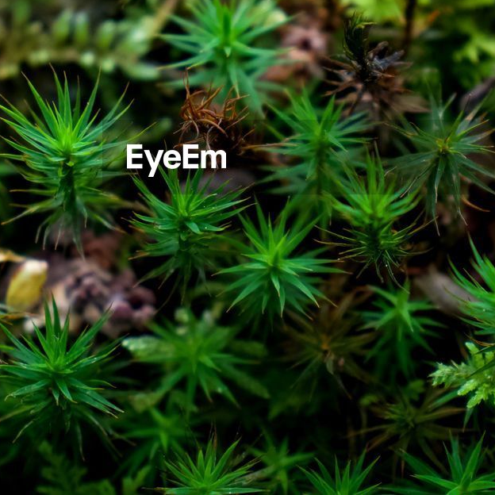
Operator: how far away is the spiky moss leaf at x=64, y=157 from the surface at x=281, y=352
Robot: Approximately 5.0 centimeters.
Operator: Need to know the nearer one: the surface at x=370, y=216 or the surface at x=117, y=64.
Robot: The surface at x=370, y=216.
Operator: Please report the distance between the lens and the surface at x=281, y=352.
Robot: Approximately 16.8 centimeters.
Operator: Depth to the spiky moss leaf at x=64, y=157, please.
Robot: Approximately 15.1 centimeters.
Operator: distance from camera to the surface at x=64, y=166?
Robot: Approximately 15.2 centimeters.
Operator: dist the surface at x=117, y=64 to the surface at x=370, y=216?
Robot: Approximately 6.5 centimeters.
